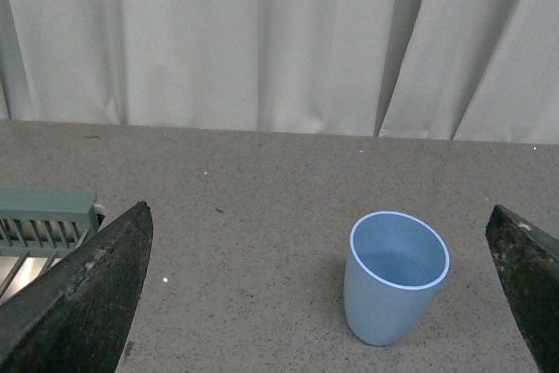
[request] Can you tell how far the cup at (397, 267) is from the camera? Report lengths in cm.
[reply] 37.0 cm
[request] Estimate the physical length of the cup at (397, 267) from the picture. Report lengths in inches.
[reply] 4.4 in
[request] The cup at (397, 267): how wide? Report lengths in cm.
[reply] 7.3 cm
